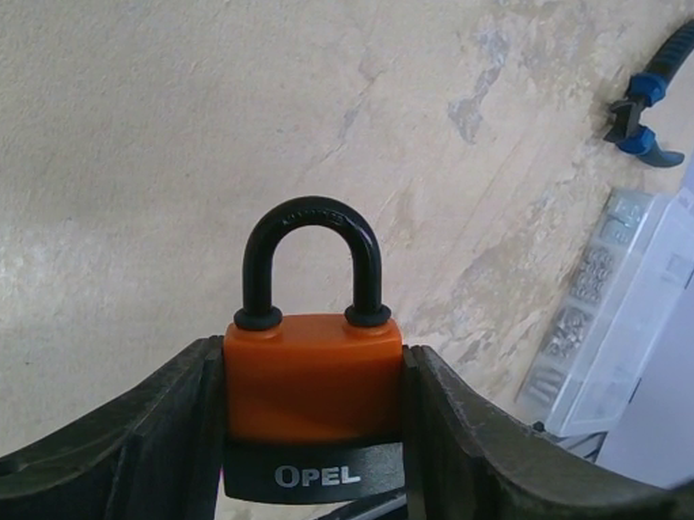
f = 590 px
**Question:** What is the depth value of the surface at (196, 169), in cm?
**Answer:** Approximately 21.5 cm

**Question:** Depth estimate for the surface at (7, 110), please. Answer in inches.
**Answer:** Approximately 6.6 in

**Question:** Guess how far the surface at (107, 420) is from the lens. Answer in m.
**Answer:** Approximately 0.090 m

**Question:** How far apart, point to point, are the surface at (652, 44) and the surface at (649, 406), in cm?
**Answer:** Approximately 38.8 cm

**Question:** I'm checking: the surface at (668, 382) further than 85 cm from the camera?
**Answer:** No

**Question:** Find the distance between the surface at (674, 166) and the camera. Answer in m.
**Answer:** Approximately 0.484 m

